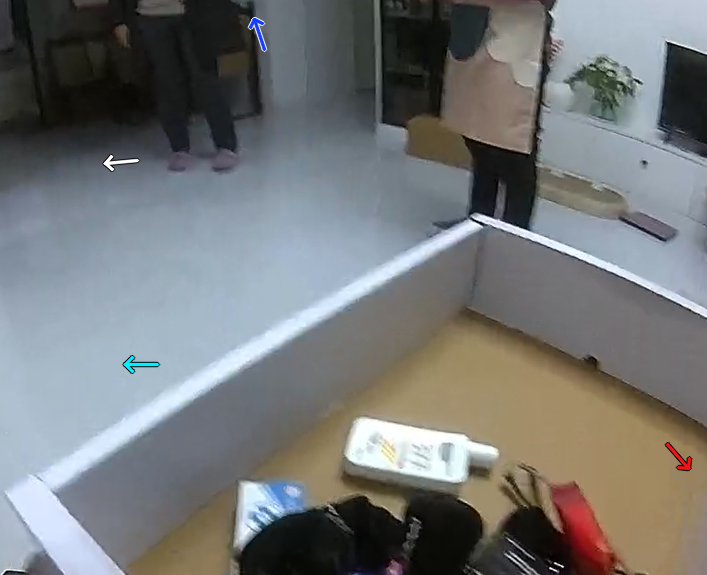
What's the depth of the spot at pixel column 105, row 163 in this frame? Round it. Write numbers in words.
Nine feet.
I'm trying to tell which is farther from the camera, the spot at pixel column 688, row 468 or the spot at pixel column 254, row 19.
The spot at pixel column 254, row 19.
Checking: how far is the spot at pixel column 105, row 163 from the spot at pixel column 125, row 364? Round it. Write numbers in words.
Six feet.
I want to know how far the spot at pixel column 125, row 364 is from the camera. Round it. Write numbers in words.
Four feet.
